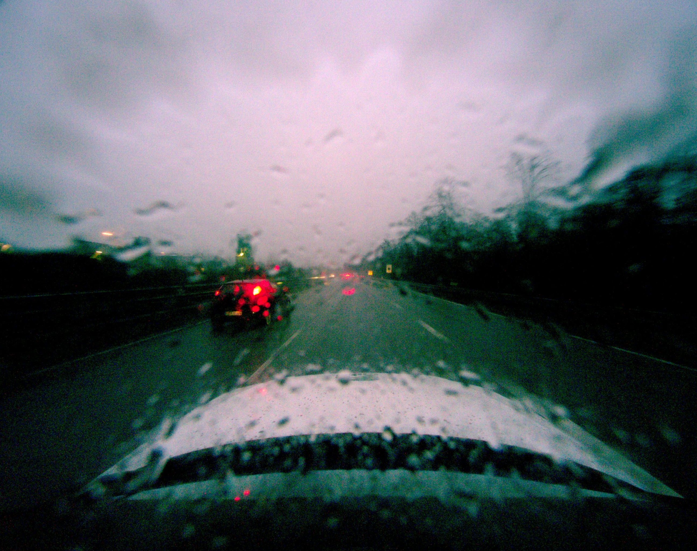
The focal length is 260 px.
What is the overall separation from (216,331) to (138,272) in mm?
25877

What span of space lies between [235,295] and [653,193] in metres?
46.6

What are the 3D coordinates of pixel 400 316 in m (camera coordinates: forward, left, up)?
(9.60, -1.73, -1.54)

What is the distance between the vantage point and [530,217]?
135 feet

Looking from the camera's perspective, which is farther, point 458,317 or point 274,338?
point 458,317

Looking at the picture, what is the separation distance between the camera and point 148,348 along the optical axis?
18.2 feet

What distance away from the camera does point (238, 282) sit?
257 inches

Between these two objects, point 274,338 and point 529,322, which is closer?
point 274,338

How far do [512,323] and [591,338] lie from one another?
205cm

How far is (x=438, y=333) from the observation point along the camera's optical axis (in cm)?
675

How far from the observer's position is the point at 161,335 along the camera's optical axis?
231 inches

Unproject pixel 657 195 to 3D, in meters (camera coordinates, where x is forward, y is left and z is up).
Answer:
(30.29, -35.32, 8.99)

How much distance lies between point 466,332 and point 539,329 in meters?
2.44

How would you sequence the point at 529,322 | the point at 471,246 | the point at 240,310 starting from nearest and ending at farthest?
the point at 240,310 < the point at 529,322 < the point at 471,246

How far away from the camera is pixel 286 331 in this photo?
6.97m

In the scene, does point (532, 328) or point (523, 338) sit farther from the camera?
point (532, 328)

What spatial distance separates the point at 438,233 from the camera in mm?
31642

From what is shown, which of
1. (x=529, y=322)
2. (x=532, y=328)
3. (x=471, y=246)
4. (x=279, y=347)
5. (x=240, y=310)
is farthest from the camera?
(x=471, y=246)

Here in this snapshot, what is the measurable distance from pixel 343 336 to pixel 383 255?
56.2m

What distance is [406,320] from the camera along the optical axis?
849 cm

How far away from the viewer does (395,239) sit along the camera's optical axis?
6110 centimetres

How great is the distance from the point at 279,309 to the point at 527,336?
749cm

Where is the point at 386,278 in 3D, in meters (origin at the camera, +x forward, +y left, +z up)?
(61.87, -7.85, -1.01)
